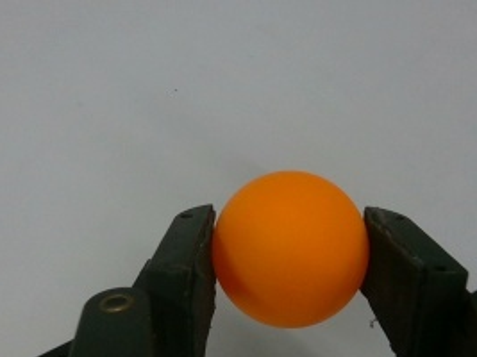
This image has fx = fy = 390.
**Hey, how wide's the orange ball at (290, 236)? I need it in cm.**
Around 3.6 cm across.

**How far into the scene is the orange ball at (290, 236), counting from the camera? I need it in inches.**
3.3 in, roughly.

